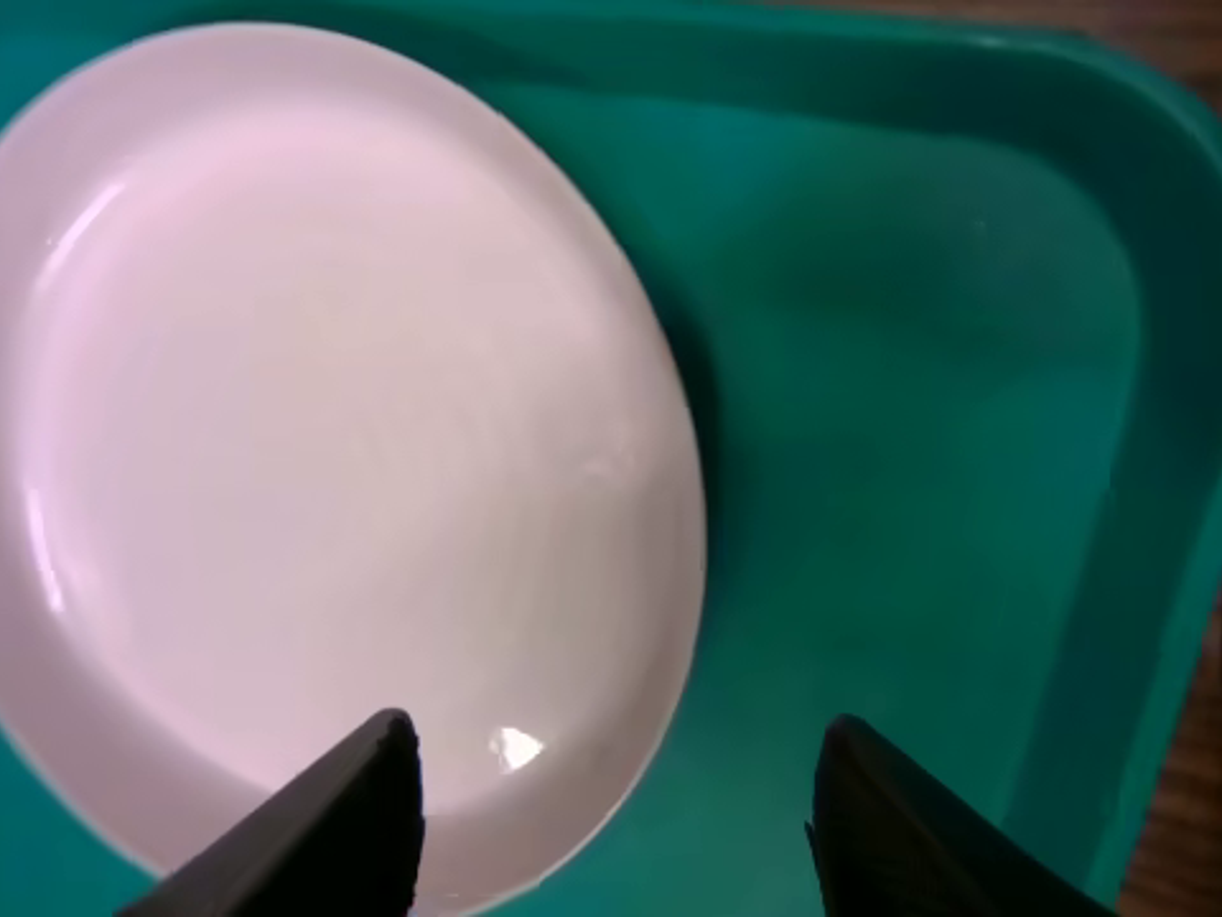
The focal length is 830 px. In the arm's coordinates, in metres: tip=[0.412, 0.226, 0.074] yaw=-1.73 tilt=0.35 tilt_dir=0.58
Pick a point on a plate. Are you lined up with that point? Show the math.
Plate: pixel (291, 436)
Spot straight below the gripper: (691, 597)
Offset right in the image ≈ -0.095 m
Offset up in the image ≈ 0.022 m
Image right, in the arm's axes = (cos(yaw), sin(yaw)) = (cos(-1.73), sin(-1.73)) = (-0.159, -0.987)
Image up, in the arm's axes = (-sin(yaw), cos(yaw)) = (0.987, -0.159)
Move = offset right × image right + offset up × image up = -0.095 × (-0.159, -0.987) + 0.022 × (0.987, -0.159) = (0.037, 0.090) m
Target = tip + move = (0.412, 0.226) + (0.037, 0.090) = (0.449, 0.316) m
Length of the move = √(0.037² + 0.090²) = 0.097 m
Lined up (within 0.02 m)? 0.097 ≥ 0.02, so no
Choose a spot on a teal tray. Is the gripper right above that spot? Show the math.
Teal tray: pixel (955, 383)
Spot straight below the gripper: (691, 597)
Offset right in the image ≈ 0.045 m
Offset up in the image ≈ 0.038 m
Image right, in the arm's axes = (cos(yaw), sin(yaw)) = (cos(-1.73), sin(-1.73)) = (-0.159, -0.987)
Image up, in the arm's axes = (-sin(yaw), cos(yaw)) = (0.987, -0.159)
Move = offset right × image right + offset up × image up = 0.045 × (-0.159, -0.987) + 0.038 × (0.987, -0.159) = (0.030, -0.050) m
Target = tip + move = (0.412, 0.226) + (0.030, -0.050) = (0.442, 0.176) m
Length of the move = √(0.030² + (-0.050)²) = 0.058 m
Lined up (within 0.02 m)? 0.058 ≥ 0.02, so no
